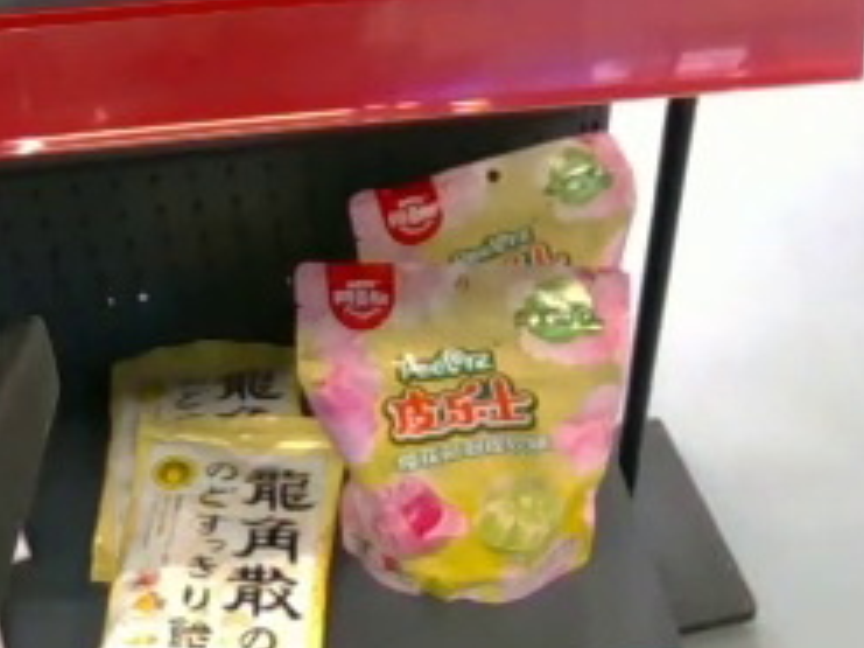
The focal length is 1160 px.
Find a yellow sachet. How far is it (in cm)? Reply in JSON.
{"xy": [236, 481], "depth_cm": 72.4}
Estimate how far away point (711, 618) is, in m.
1.286
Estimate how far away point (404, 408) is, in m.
0.618
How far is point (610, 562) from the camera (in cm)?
71.3
